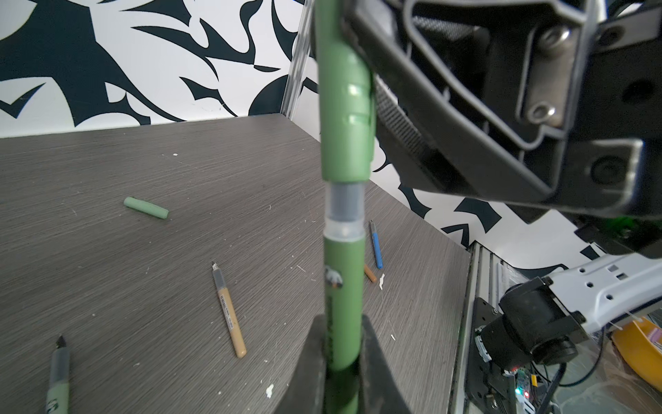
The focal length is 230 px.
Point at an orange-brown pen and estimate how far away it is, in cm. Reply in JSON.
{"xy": [370, 273], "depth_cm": 41.4}
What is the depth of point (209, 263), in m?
0.326
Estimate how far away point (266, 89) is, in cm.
73.4
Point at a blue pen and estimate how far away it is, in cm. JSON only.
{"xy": [376, 245], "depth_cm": 47.2}
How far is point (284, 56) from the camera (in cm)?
72.3
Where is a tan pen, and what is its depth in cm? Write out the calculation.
Pixel: (229, 311)
Opposite edges: (213, 262), (242, 357)
Size in pixels = sqrt((242 - 213)**2 + (357 - 262)**2) = 99 px
Real size ~ 12.2 cm
Depth = focal length * real size / size in pixels = 230 * 12.2 / 99 = 28.3 cm
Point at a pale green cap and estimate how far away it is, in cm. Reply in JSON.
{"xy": [146, 208], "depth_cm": 34.0}
